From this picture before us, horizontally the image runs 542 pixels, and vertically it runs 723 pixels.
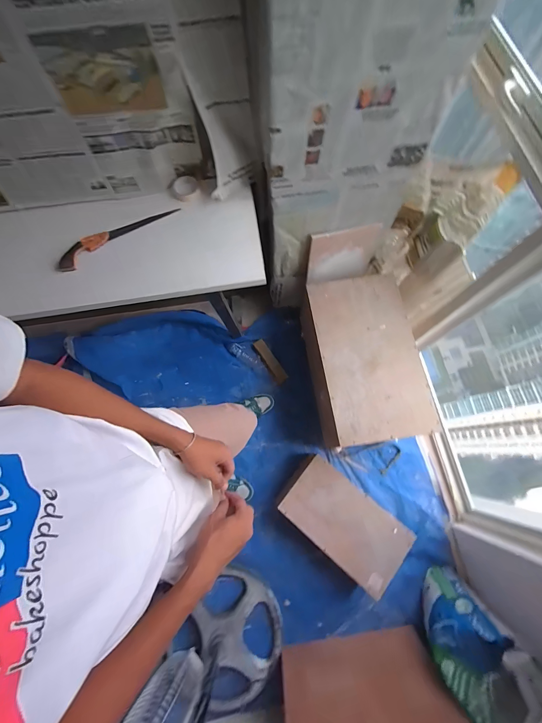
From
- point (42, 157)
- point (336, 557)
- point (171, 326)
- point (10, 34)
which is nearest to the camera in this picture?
point (10, 34)

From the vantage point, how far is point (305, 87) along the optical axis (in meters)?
0.650

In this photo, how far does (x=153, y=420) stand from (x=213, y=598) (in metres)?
1.161

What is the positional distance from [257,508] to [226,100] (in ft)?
4.857

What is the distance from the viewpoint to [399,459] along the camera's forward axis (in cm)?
138.4

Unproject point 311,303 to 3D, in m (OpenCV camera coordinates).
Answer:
(0.171, -0.243, 1.214)

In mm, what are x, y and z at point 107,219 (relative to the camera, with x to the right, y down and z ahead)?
(-556, -482, 983)

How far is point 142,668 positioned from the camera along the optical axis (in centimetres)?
35.8

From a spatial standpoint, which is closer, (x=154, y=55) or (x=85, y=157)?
(x=154, y=55)

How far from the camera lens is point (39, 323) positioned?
1.537 meters

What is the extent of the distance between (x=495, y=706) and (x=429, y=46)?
5.601 feet

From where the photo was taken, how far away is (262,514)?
1.343 meters

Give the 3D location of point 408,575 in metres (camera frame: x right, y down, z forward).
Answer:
(0.577, 0.900, 1.219)

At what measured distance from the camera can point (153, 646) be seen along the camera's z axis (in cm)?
36.7

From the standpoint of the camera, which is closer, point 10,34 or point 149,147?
point 10,34

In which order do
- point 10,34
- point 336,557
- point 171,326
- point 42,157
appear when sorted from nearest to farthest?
point 10,34 → point 42,157 → point 336,557 → point 171,326

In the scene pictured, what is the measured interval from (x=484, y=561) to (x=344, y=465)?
591mm

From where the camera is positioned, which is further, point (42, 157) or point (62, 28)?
point (42, 157)

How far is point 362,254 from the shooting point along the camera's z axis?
4.056ft

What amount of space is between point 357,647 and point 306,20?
191.2cm

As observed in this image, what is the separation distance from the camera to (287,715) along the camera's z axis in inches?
41.41

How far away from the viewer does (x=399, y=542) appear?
3.650 ft

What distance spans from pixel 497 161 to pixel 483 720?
5.346ft
